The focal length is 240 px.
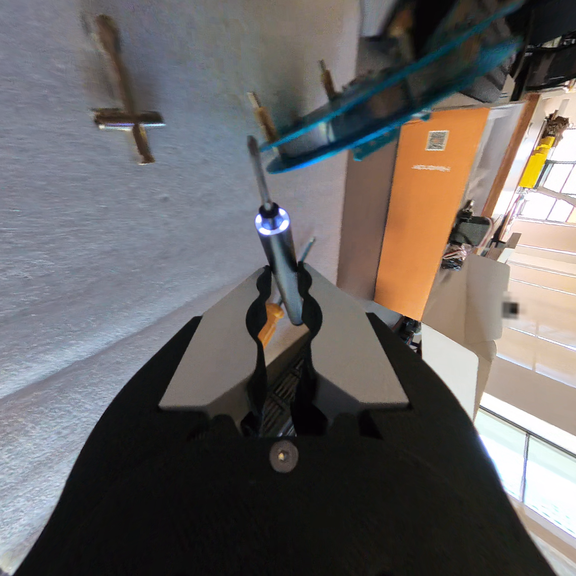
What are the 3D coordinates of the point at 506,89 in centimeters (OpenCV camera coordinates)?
(59.3, -53.7, 65.4)

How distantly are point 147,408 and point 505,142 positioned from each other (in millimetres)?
672

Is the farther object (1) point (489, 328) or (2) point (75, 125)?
(1) point (489, 328)

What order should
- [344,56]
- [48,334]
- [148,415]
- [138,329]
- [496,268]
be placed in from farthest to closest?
[496,268] → [344,56] → [138,329] → [48,334] → [148,415]

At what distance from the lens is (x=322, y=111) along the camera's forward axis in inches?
4.06

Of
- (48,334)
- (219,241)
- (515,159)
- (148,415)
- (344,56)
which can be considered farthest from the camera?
(515,159)

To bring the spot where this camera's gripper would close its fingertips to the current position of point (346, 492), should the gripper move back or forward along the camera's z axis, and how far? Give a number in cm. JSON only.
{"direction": "back", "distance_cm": 10.8}

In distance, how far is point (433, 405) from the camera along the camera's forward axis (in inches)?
2.50

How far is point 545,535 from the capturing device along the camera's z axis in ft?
8.060

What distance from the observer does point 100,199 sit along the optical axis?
106 millimetres

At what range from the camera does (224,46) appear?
122mm

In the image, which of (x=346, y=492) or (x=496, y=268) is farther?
(x=496, y=268)

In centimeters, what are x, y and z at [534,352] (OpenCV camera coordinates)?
(437.6, 114.8, 429.1)

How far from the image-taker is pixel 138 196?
0.116 meters

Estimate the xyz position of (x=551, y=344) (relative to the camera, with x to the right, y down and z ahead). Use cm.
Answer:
(481.2, 103.7, 440.8)

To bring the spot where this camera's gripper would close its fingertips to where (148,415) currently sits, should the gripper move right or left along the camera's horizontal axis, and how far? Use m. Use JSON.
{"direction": "left", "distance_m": 0.034}

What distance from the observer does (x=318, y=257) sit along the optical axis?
0.254 meters

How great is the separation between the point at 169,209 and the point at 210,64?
0.074 m

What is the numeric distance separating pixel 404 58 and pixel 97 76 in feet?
0.371

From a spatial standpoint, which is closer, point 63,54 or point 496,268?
point 63,54

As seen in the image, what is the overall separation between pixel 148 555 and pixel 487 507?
0.200ft

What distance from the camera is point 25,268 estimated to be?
9.6 centimetres

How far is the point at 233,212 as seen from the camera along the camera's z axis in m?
0.158

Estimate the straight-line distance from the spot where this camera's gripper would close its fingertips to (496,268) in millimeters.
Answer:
643

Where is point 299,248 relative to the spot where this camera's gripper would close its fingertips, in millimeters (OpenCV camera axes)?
(12, -23, 70)

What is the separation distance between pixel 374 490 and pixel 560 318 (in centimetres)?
746.1

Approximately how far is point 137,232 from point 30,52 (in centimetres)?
6.5
